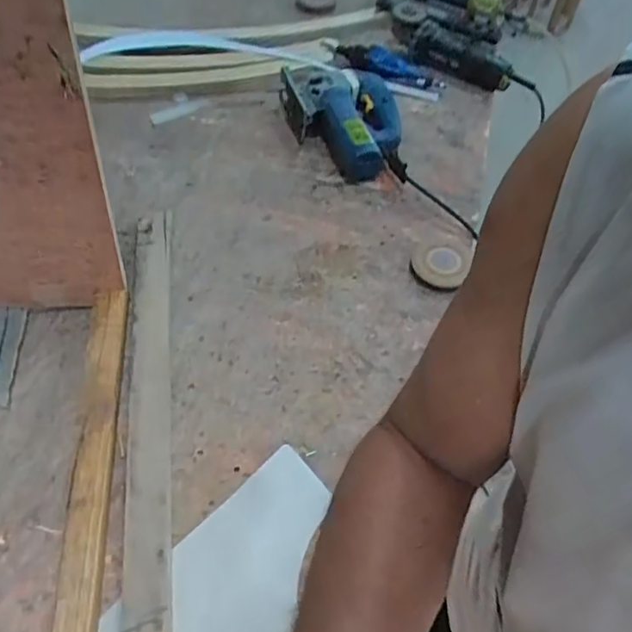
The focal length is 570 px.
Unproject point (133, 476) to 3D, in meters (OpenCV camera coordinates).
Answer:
(-0.210, 0.184, 0.654)

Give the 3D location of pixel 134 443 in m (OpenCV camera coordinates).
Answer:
(-0.215, 0.152, 0.678)

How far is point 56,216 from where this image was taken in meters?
0.644

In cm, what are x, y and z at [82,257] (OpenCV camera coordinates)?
(-29.7, -7.4, 72.5)

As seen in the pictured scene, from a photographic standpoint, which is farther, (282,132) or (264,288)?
(282,132)

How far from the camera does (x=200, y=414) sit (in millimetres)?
729

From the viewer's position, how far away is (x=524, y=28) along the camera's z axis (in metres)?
1.246

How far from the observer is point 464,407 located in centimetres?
31.4

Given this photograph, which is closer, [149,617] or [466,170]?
[149,617]

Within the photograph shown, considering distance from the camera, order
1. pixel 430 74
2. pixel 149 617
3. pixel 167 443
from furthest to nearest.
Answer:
pixel 430 74, pixel 167 443, pixel 149 617

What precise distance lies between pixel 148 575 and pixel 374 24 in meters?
1.180

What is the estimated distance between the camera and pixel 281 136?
111.0 centimetres

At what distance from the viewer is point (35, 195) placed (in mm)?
610

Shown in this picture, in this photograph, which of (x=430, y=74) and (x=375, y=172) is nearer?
(x=375, y=172)

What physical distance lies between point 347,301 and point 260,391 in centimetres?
19.1

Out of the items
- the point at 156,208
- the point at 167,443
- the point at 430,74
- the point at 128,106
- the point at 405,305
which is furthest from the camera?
the point at 430,74

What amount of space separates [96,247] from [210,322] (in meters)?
0.183

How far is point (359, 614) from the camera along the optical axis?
0.312m

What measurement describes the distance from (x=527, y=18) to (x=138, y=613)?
1.353m

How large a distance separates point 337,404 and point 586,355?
1.753ft

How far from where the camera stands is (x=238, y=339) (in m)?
0.799

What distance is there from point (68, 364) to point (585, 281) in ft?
2.309

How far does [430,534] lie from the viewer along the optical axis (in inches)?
13.47
